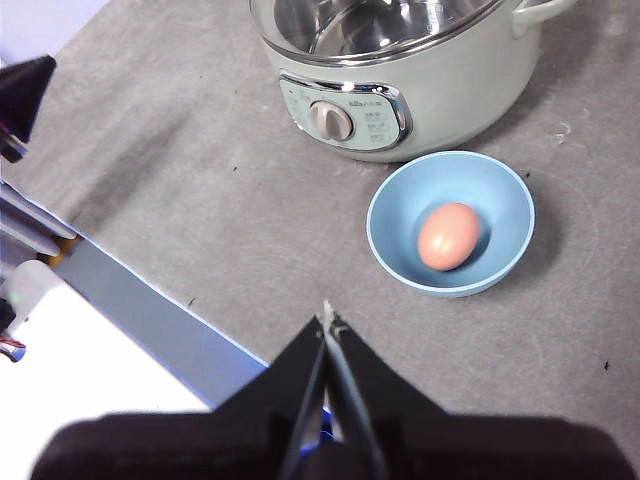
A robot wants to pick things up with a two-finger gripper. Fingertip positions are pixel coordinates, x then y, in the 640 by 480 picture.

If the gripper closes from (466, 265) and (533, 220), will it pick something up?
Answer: No

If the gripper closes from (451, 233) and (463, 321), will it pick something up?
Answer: Yes

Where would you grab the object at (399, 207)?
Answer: [[454, 233], [544, 219]]

